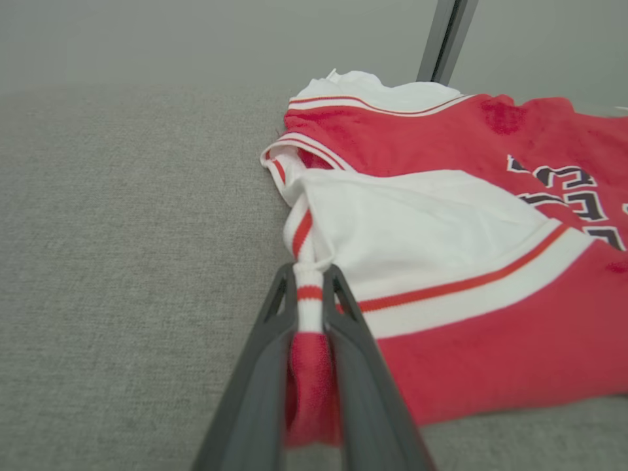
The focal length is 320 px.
measured depth of point column 530, row 142:
8.7 inches
measured depth of point column 112, row 393:
4.3 inches
measured depth of point column 186, row 329:
5.0 inches
measured depth of point column 36, row 367:
4.5 inches
measured depth of point column 10, row 27:
20.9 inches
measured depth of point column 289, row 120:
9.1 inches
